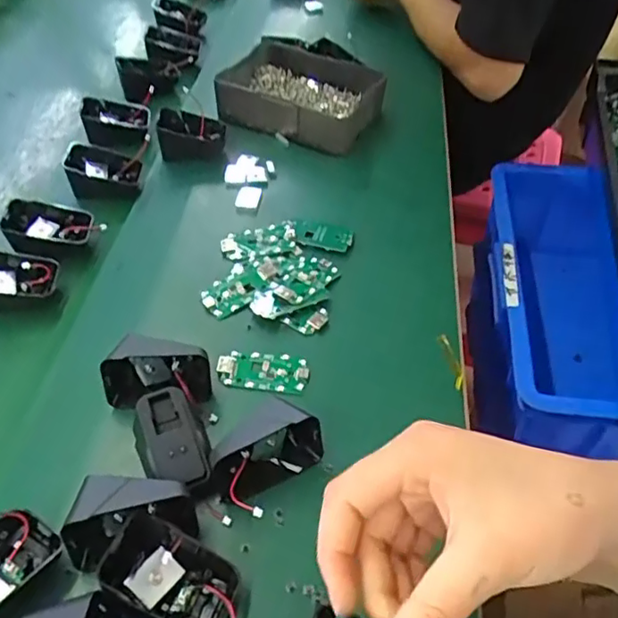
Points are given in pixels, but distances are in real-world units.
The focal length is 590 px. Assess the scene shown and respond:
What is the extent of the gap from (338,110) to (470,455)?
19.91 inches

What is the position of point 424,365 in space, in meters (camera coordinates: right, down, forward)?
(0.085, 0.042, 0.439)

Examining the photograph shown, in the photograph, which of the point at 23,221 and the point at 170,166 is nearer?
the point at 23,221

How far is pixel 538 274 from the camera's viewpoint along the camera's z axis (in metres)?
0.91

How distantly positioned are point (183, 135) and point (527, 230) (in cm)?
52.2

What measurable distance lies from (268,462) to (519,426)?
1.039ft

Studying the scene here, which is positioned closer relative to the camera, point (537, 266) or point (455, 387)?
point (455, 387)

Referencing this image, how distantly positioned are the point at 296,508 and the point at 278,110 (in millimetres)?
417

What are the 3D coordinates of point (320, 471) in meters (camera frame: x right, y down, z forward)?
(0.007, 0.104, 0.377)

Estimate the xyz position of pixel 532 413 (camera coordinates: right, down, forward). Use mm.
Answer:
(210, 98, 559)

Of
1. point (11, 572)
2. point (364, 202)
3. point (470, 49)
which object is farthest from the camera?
point (470, 49)

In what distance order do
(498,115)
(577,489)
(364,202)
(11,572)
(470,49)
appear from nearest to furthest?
(577,489) → (11,572) → (364,202) → (470,49) → (498,115)

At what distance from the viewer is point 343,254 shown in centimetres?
51.2

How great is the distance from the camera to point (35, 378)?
18.34 inches

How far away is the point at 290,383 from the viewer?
42.2 cm

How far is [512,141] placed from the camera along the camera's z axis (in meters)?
0.93

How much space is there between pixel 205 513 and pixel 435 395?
17.5 centimetres

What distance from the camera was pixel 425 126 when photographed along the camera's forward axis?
2.119ft

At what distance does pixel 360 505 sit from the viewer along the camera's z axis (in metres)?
0.23

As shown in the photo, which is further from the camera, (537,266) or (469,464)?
(537,266)

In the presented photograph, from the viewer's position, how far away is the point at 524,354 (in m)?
0.57

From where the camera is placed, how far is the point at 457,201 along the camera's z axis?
100.7 cm

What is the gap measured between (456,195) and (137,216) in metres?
0.64
